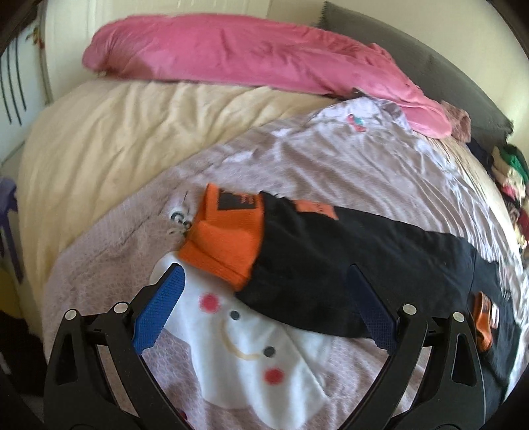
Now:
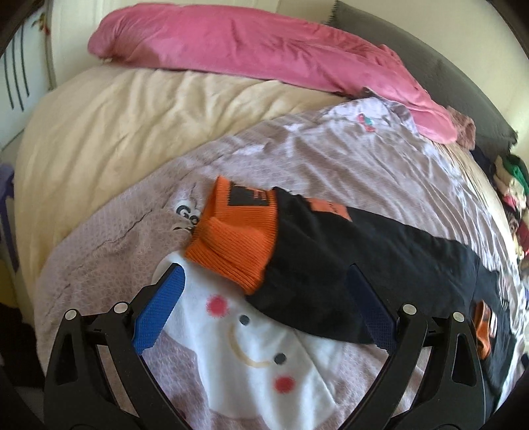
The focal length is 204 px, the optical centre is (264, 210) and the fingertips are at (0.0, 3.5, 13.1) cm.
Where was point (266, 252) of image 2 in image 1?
[253, 252]
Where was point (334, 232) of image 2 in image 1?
[320, 231]
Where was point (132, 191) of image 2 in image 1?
[130, 201]
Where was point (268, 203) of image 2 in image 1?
[255, 207]
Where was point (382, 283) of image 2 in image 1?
[370, 278]
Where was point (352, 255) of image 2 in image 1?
[339, 253]
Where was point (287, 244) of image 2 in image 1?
[273, 244]
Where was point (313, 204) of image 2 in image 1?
[298, 205]
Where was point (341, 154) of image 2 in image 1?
[329, 155]
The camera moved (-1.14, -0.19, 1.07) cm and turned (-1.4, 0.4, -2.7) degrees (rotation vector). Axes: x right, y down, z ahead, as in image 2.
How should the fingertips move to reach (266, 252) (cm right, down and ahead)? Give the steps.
Same point in image 1: (253, 252)
Lens distortion: small
Without the rotation = (253, 252) rotated by (1.4, -0.4, 2.7) degrees = (250, 246)
Parallax in x = 250 - 266 = -16 px
Pixels from centre = 250 - 264 = -14 px
Depth = (focal length × move right - pixels from centre × move ahead) / parallax = (204 × (-1.14) - (-14) × 1.07) / (-16) = (-232.56 - (-14.98)) / (-16) = -217.58 / (-16) = 13.6 cm
Right of the camera = (x - centre x) × depth / focal length = (266 - 264) × 13.6 / 204 = 0.1 cm
Down from the camera = (y - centre y) × depth / focal length = (252 - 210) × 13.6 / 204 = 2.8 cm
From the fingertips = (right, down, depth) - fingertips = (0.1, 2.8, 13.6) - (0.0, 3.5, 13.1) = (0.1, -0.7, 0.5) cm
Would the fingertips close on that exact spot? maybe
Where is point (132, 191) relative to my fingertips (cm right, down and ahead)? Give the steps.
Same point in image 1: (130, 201)
Lens distortion: too large to triangulate
Depth by eye ≈ 15.6 cm
Right of the camera ≈ -11.9 cm
Down from the camera ≈ -1.8 cm
From the fingertips = (right, down, depth) - fingertips = (-11.9, -1.8, 15.6) - (0.0, 3.5, 13.1) = (-11.9, -5.3, 2.5) cm
Would the fingertips close on that exact spot? no
